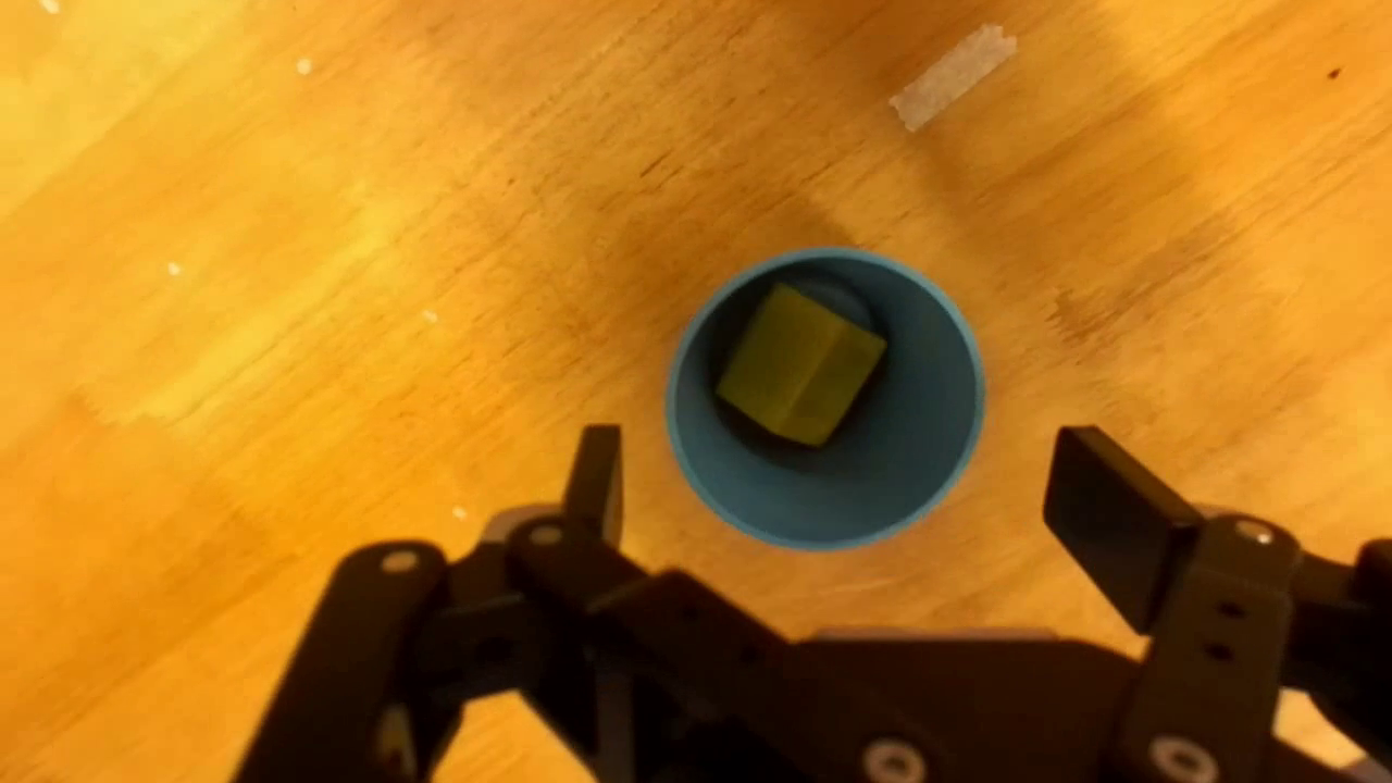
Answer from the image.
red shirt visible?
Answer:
nope
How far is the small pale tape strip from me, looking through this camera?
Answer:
The small pale tape strip appears at a camera distance of 25.4 cm.
